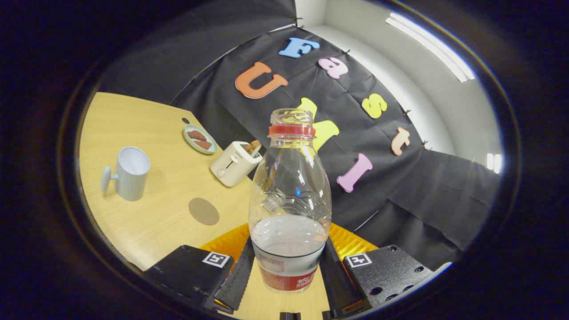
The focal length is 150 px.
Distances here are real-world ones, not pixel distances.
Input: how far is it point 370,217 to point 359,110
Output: 94.4 centimetres.
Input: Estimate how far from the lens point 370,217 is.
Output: 96.1 centimetres.
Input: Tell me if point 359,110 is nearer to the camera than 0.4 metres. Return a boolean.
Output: False
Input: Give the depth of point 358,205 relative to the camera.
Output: 94.9 centimetres.
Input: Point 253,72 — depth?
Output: 78.9 centimetres.
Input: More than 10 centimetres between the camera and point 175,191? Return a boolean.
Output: True
